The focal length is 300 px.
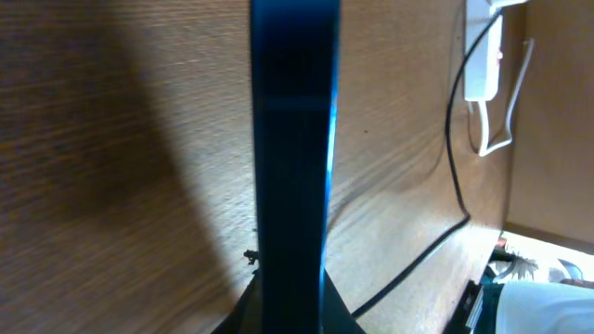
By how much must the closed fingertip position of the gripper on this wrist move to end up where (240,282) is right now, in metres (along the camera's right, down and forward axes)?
(-0.027, 0.023, 0.053)

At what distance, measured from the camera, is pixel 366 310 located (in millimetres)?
248

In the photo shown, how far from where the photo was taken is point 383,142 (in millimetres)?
236

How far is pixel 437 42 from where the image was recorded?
29.0 centimetres

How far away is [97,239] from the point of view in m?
0.10

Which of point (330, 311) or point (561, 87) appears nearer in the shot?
point (330, 311)

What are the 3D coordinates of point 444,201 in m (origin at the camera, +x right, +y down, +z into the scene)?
(0.176, 0.041, 0.361)

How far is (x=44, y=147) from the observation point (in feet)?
0.29

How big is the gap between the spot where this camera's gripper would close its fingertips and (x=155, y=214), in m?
0.06

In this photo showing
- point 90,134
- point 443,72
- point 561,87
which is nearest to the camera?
point 90,134

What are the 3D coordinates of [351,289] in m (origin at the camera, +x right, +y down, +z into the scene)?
(0.040, 0.092, 0.226)

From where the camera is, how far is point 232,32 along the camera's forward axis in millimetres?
129

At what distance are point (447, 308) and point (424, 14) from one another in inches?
15.87

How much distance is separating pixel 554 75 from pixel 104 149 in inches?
31.48

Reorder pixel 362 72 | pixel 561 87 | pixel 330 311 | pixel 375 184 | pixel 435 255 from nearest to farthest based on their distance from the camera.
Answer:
pixel 330 311 → pixel 362 72 → pixel 375 184 → pixel 435 255 → pixel 561 87

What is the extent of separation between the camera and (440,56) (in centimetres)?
29.8

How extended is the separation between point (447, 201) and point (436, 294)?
0.412ft

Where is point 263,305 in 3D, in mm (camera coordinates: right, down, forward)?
(-7, 28, 61)

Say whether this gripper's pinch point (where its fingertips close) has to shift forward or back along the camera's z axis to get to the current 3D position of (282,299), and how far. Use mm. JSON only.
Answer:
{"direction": "back", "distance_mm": 35}

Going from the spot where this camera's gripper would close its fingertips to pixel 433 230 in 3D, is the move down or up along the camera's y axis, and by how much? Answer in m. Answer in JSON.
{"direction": "down", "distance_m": 0.039}

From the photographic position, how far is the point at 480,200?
50.6 centimetres

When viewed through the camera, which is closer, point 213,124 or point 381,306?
point 213,124

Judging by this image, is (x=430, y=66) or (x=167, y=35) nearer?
(x=167, y=35)

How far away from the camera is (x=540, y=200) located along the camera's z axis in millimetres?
699

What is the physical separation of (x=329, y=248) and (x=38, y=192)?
0.15 meters

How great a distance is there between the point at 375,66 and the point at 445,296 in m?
0.37

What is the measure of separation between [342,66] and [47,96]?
0.15 metres
